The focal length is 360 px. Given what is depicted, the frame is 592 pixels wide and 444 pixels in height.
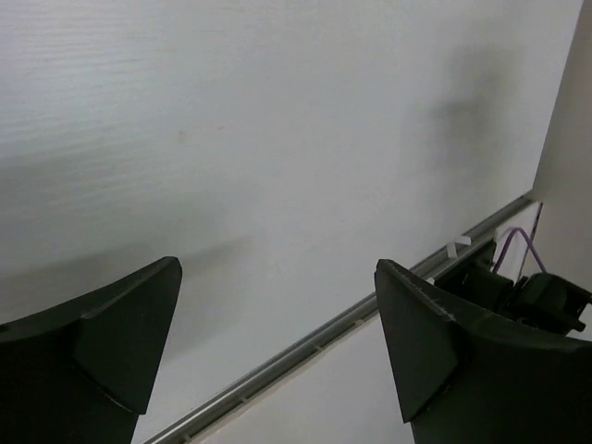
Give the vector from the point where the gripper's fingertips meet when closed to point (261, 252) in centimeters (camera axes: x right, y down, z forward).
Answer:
(-1.5, 0.3, 11.8)

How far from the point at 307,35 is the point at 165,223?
14.8 centimetres

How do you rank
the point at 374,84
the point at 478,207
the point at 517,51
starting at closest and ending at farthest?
the point at 374,84
the point at 517,51
the point at 478,207

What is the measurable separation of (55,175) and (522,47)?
51.8 cm

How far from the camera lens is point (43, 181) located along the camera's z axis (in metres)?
0.164

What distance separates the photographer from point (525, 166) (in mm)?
593

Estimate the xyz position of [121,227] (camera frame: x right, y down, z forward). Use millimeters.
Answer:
(-90, 1, 194)

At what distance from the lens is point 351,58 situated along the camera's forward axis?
0.262 meters

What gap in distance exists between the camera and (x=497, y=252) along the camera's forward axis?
0.627 m

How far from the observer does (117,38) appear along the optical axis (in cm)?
16.4

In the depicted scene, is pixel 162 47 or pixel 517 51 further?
pixel 517 51

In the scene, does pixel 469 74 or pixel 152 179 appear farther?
pixel 469 74

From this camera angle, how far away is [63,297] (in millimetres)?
186

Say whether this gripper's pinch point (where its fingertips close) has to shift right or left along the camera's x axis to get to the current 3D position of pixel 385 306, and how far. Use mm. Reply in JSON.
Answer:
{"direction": "right", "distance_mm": 41}

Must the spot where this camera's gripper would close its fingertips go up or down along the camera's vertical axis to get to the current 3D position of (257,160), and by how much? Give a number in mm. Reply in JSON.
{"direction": "up", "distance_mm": 59}

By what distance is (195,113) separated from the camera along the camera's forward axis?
0.656 ft

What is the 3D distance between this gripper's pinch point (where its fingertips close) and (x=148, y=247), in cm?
9.6

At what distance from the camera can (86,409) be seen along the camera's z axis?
84mm

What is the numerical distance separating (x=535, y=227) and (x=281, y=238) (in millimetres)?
668

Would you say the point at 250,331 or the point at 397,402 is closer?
the point at 250,331

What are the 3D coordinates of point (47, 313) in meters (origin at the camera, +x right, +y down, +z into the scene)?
(-0.059, 0.022, 0.088)

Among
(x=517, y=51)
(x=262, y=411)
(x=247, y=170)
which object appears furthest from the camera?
(x=517, y=51)

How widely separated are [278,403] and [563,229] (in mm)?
661

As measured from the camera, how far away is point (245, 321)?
281mm

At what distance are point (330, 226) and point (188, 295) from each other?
0.437ft

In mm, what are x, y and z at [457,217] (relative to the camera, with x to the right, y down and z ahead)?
(223, -10, 479)

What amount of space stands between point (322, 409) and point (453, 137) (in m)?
0.335
